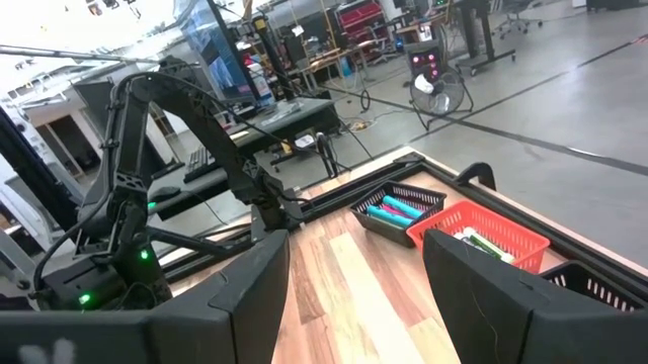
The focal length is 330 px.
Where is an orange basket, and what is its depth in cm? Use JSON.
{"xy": [464, 215], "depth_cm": 51.4}
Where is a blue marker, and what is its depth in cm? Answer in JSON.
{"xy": [390, 201], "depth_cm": 63.8}
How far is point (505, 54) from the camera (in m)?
4.631
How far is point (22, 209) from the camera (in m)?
3.284
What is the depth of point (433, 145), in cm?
297.8
